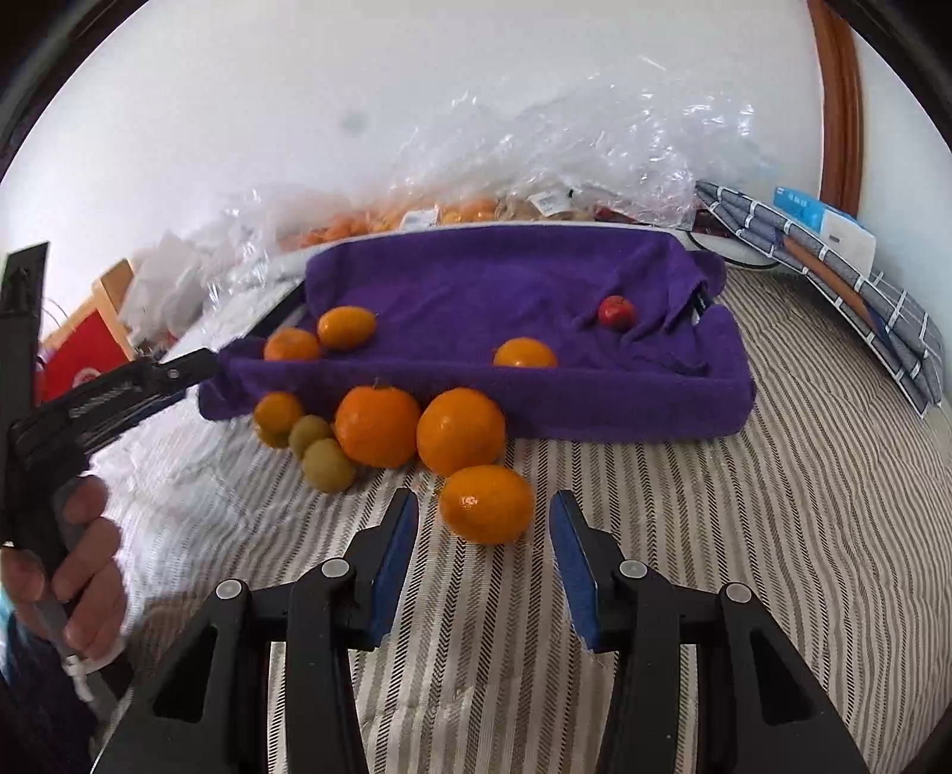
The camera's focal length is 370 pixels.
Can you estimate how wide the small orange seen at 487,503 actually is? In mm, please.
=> 36 millimetres or so.
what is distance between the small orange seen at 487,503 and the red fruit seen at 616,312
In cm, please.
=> ~15 centimetres
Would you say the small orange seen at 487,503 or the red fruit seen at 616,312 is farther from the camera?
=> I think the red fruit.
